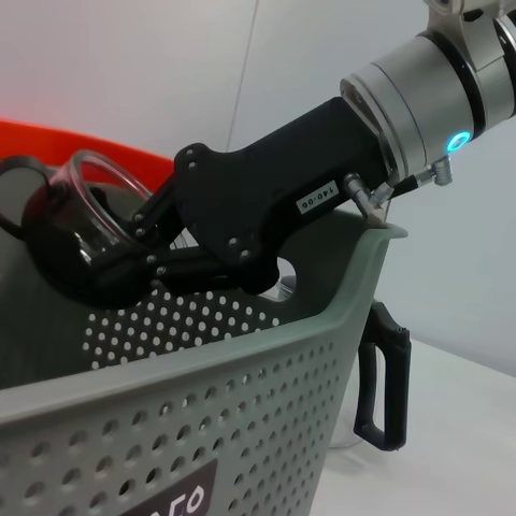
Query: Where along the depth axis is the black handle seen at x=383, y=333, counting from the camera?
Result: about 19.1 inches
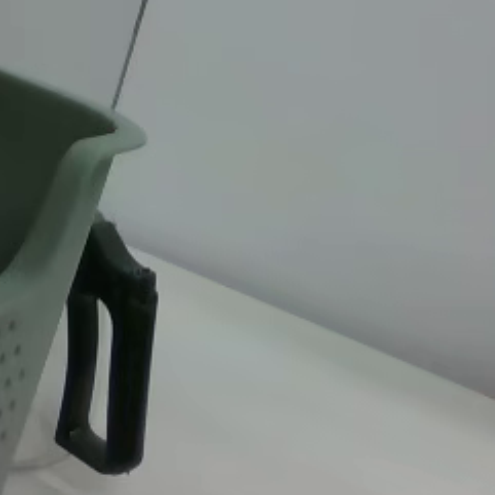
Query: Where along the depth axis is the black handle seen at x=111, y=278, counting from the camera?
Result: about 21.4 inches
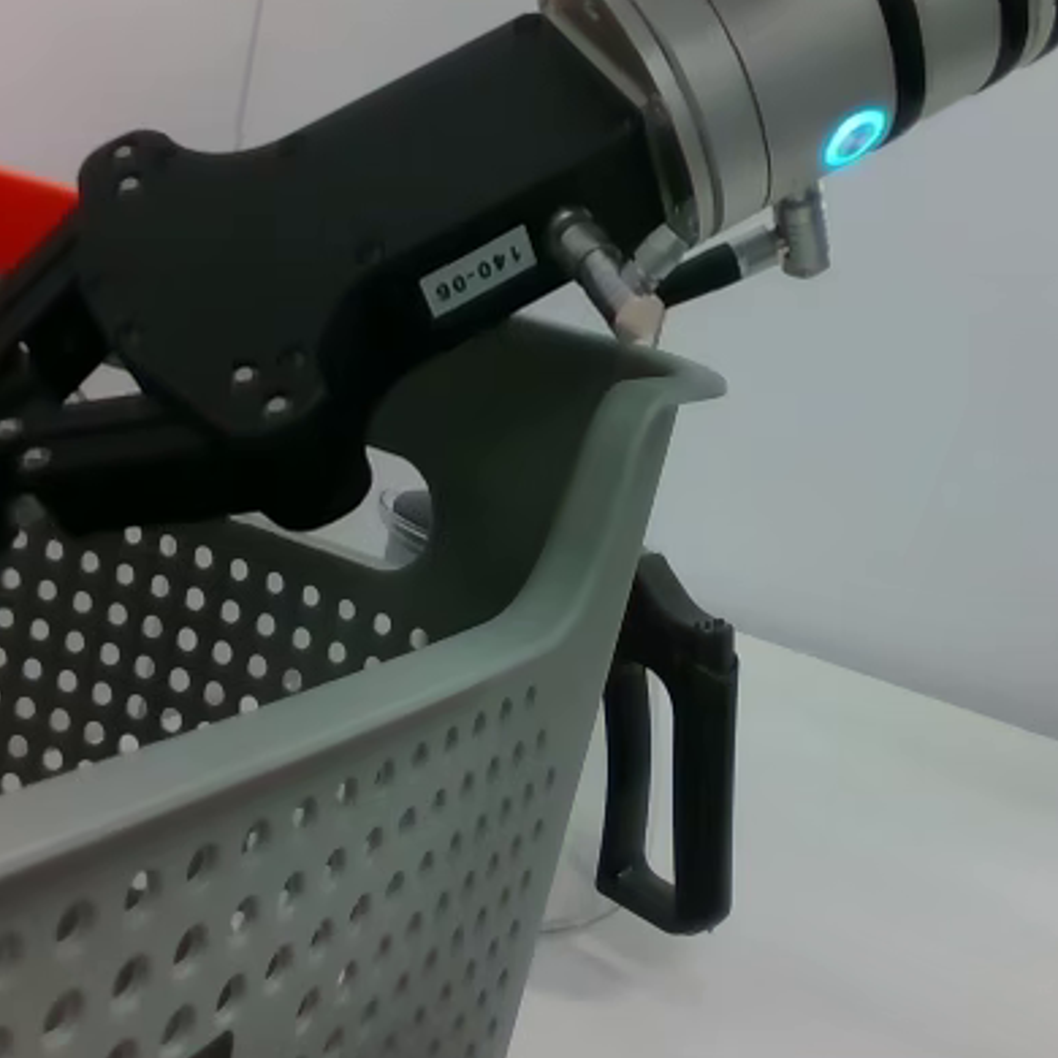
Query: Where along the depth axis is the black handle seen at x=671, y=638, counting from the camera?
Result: about 18.5 inches
